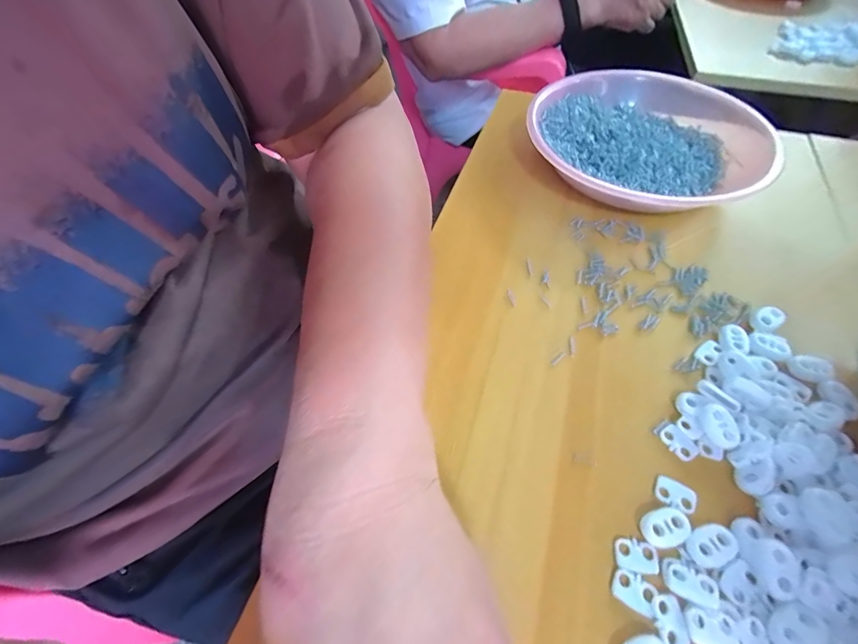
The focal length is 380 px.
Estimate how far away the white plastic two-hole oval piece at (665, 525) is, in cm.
17.5
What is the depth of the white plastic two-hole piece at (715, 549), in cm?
16.9
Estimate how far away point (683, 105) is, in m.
0.309
